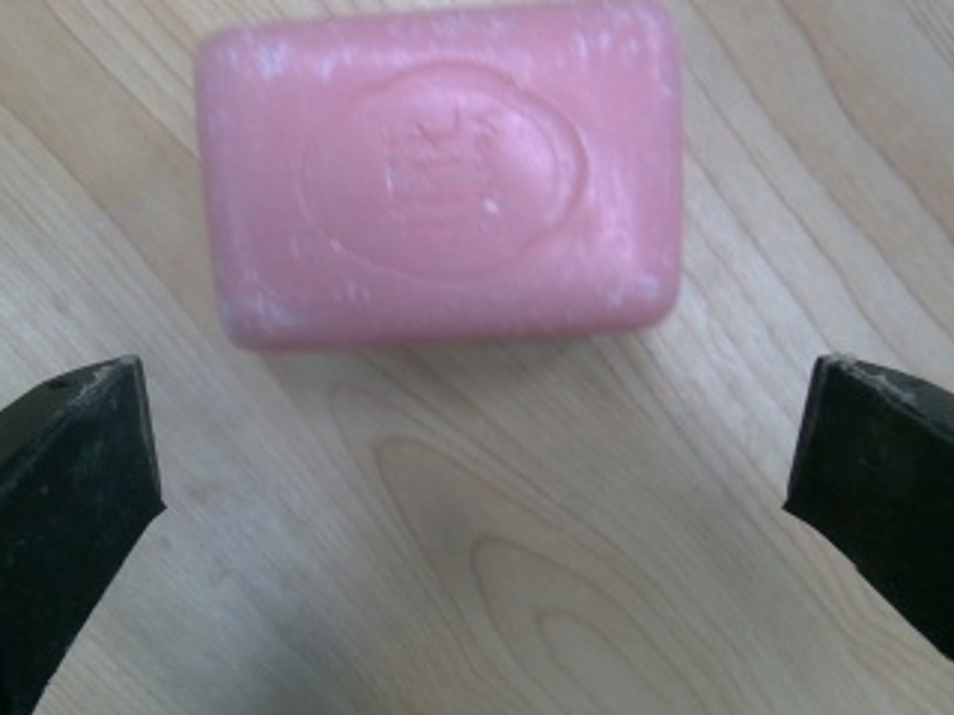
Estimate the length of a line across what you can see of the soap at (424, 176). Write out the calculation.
Actual size: about 6.7 cm
Opposite edges: (206, 190), (680, 161)
Size in pixels = sqrt((680 - 206)^2 + (190 - 161)^2) = 475 px
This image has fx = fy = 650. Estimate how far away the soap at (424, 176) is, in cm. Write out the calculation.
Depth = focal length * actual size / size in pixels = 650 * 6.7 / 475 = 9.2 cm
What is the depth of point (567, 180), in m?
0.089
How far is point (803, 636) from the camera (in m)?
0.133
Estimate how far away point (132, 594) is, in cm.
14.0
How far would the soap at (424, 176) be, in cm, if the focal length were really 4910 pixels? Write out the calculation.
Depth = focal length * actual size / size in pixels = 4910 * 6.7 / 475 = 69.3 cm
